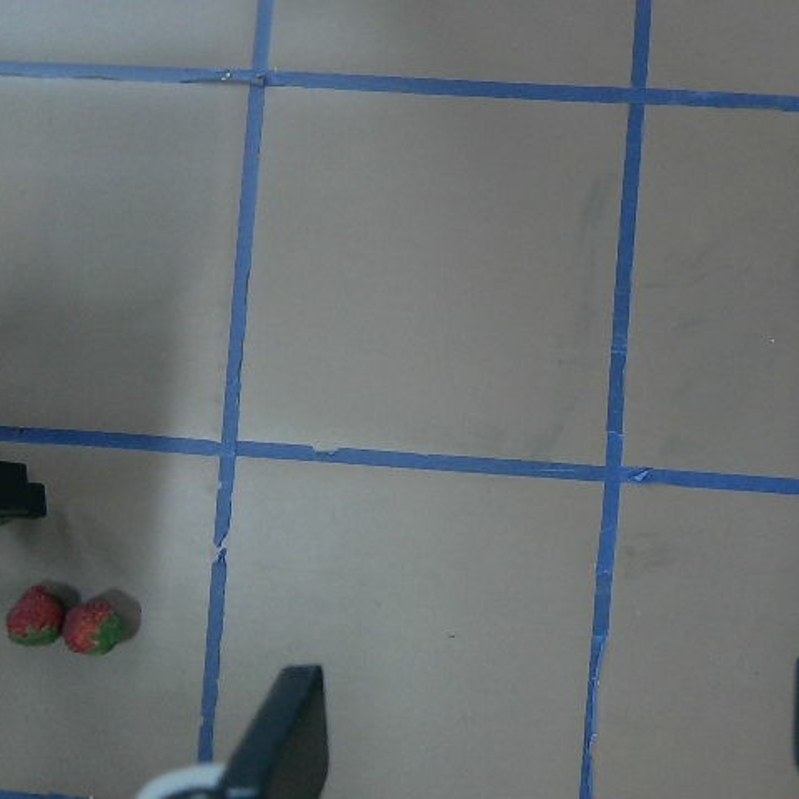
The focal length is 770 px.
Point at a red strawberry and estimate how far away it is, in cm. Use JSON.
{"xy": [34, 620], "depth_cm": 47.1}
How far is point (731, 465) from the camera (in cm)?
48.0
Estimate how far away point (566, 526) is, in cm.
48.4
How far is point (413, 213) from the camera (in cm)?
48.9
